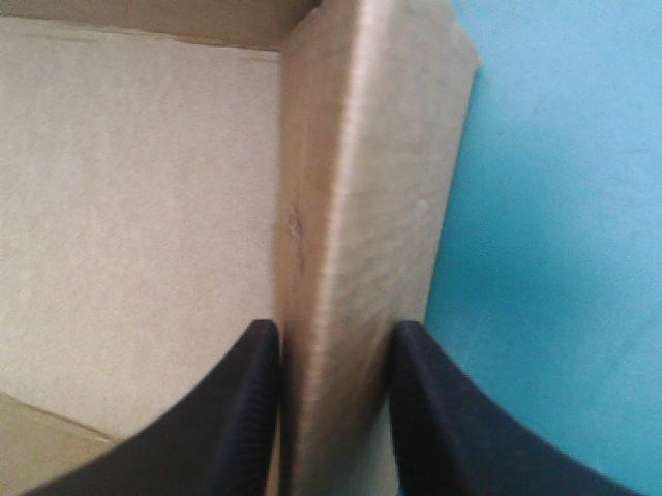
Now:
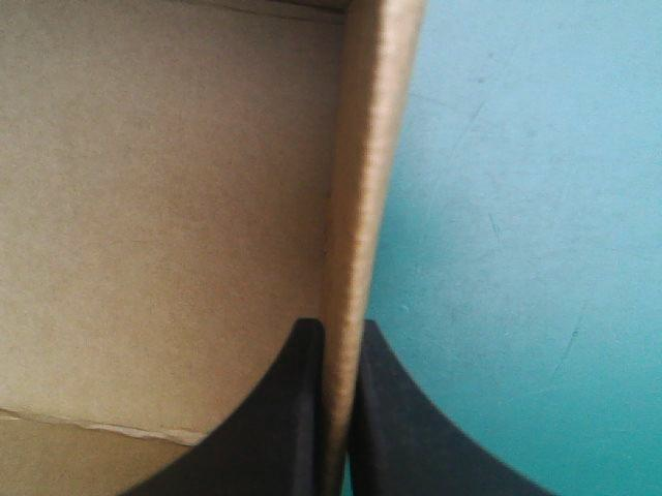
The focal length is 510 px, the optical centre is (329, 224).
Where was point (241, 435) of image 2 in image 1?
on the gripper
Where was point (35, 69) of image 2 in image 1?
out of view
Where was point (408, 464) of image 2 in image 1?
on the gripper
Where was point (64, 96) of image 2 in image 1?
out of view
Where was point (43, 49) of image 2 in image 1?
out of view
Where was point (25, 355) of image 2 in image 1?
out of view
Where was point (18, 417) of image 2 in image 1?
out of view
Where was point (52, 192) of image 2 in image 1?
out of view
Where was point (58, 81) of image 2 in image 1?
out of view
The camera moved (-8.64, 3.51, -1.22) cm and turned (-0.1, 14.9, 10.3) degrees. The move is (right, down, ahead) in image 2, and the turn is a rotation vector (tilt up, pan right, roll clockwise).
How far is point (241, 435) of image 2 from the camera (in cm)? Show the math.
In image 1: it moves with the camera, so can't triangulate
Depth by eye ≈ 7.3 cm
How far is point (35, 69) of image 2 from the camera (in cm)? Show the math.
In image 1: out of view, so can't triangulate
Depth by eye ≈ 15.0 cm
